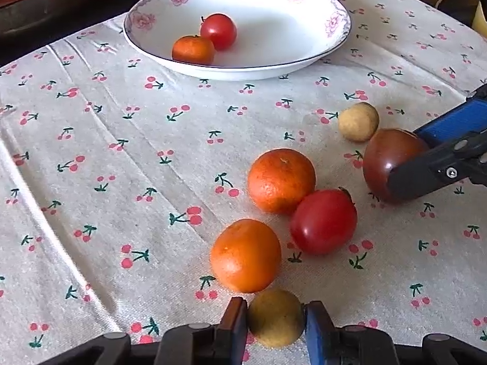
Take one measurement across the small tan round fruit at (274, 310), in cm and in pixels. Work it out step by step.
Actual size ≈ 2.3 cm
Edge pixels: (272, 288), (279, 348)
Size in pixels = √((279 - 272)² + (348 - 288)²) = 60 px
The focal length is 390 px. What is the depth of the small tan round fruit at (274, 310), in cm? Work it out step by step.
Distance = focal length × actual size / size in pixels = 390 × 2.3 / 60 = 14.9 cm
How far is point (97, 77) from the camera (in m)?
0.26
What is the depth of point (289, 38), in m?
0.30
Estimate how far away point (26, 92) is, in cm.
24.3
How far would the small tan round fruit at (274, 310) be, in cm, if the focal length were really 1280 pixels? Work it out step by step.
Distance = focal length × actual size / size in pixels = 1280 × 2.3 / 60 = 49.1 cm
